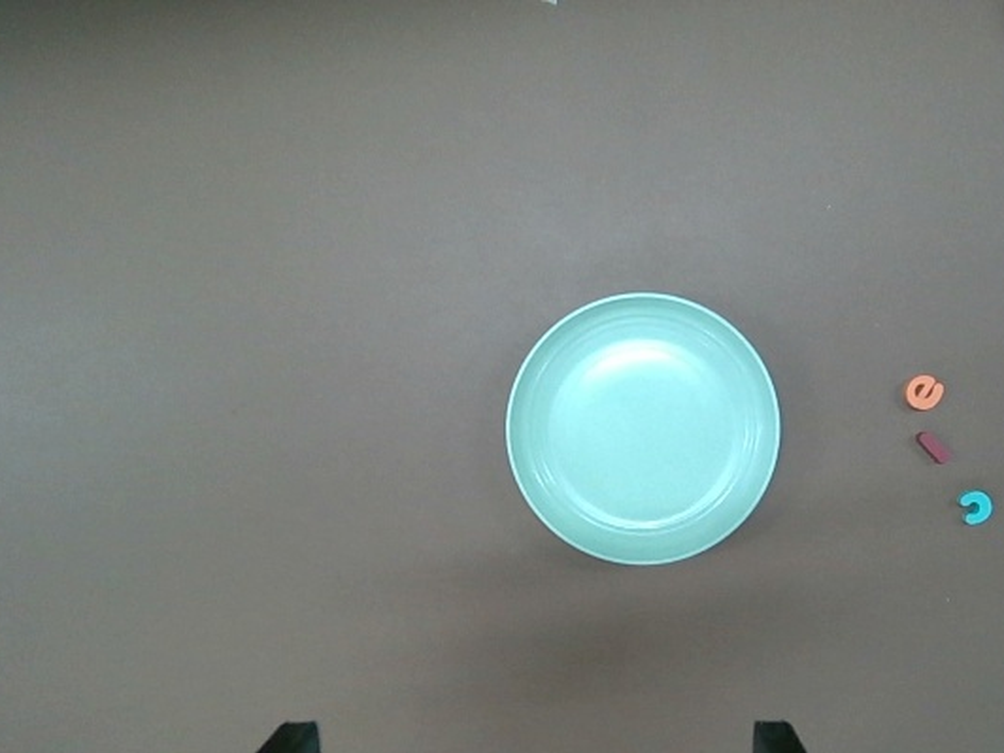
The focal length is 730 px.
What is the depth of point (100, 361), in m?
0.567
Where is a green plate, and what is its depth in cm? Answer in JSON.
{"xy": [642, 429], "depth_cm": 54.6}
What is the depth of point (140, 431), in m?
0.572
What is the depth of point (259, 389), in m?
0.564
